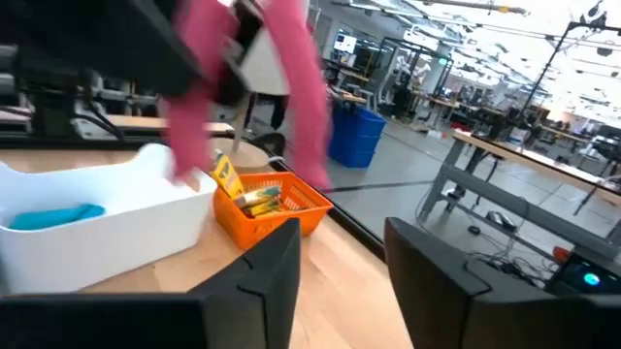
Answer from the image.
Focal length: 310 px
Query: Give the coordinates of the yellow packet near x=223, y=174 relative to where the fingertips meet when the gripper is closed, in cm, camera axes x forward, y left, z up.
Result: (31.6, 13.1, 2.0)
